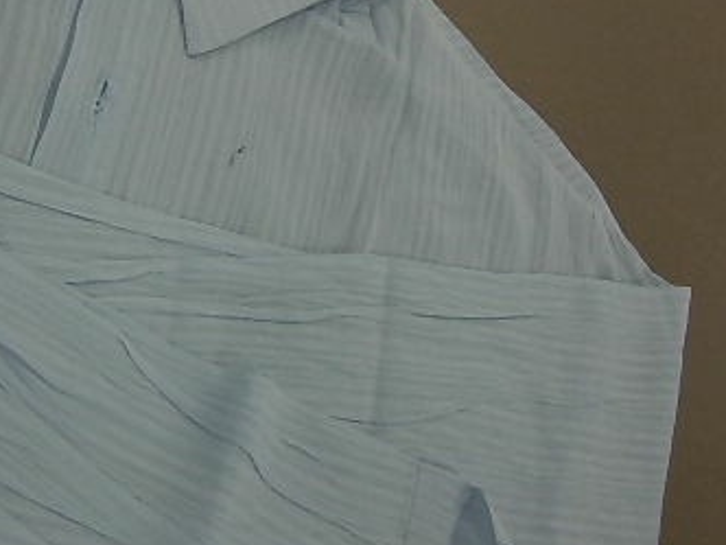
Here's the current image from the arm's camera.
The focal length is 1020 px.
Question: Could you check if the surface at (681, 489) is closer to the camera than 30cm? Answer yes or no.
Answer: No

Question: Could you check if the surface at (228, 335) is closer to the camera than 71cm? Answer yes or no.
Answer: Yes

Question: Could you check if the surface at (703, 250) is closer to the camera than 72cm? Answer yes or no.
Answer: Yes

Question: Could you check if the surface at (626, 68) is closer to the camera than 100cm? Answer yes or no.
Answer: Yes

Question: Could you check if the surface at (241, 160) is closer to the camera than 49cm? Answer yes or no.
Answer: Yes

